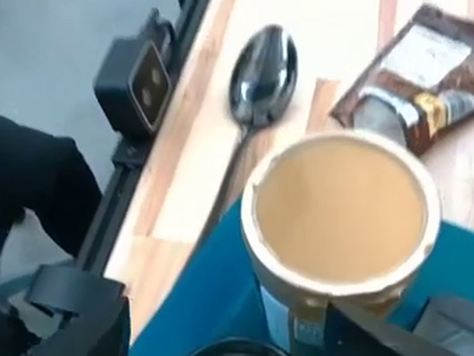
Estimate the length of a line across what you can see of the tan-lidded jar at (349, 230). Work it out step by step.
True span: about 5.6 cm
Edge pixels: (251, 258), (439, 206)
Span in the image = sqrt((439 - 251)^2 + (258 - 206)^2) = 195 px
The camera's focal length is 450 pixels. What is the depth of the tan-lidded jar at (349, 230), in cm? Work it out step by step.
Depth = focal length * true span / span in the image = 450 * 5.6 / 195 = 12.9 cm
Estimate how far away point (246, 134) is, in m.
0.296
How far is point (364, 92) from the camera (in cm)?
25.0
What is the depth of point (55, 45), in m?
1.680
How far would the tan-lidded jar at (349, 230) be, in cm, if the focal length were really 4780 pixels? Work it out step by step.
Depth = focal length * true span / span in the image = 4780 * 5.6 / 195 = 137.3 cm
